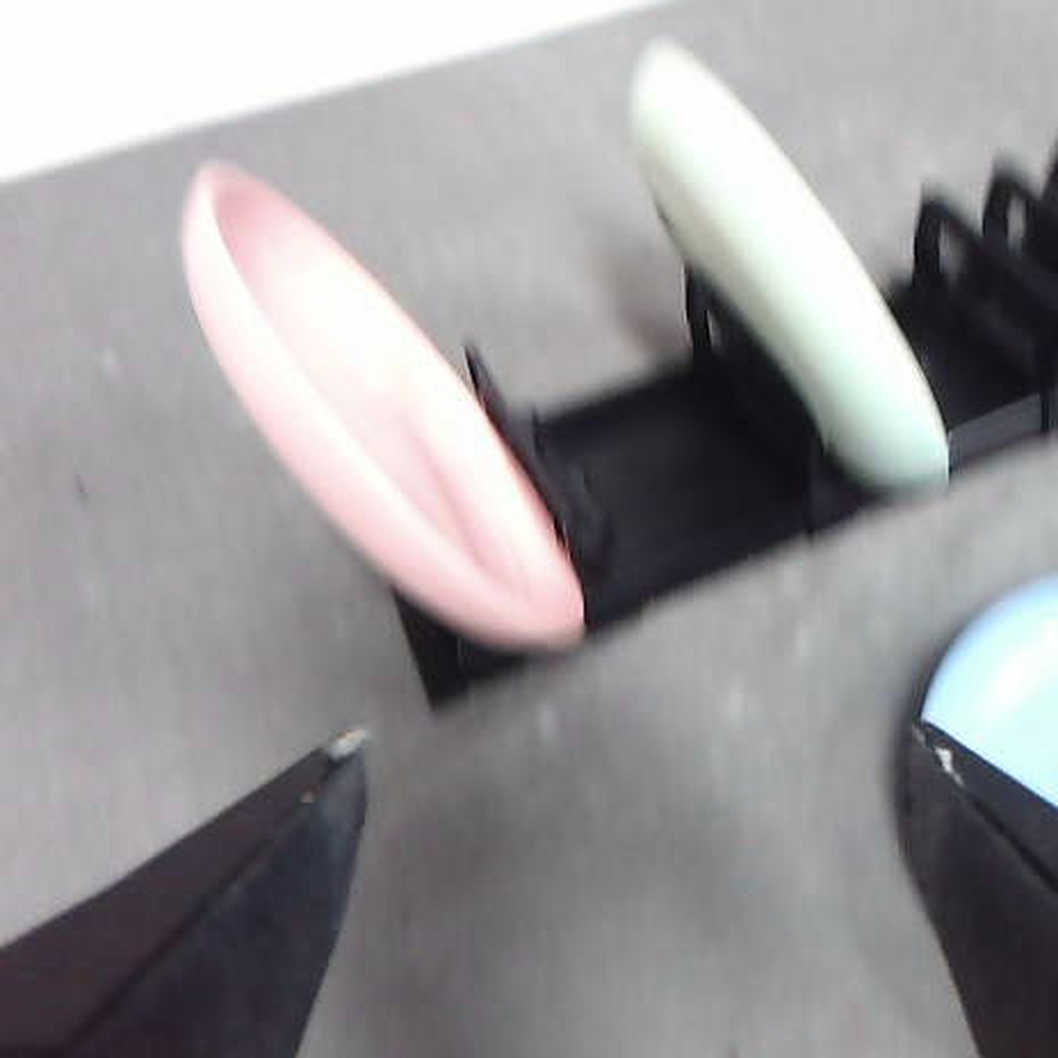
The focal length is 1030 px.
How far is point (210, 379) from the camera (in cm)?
53.0
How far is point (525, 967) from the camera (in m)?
0.35
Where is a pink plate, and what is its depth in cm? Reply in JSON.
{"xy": [400, 509], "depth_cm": 29.3}
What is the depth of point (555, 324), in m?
0.56
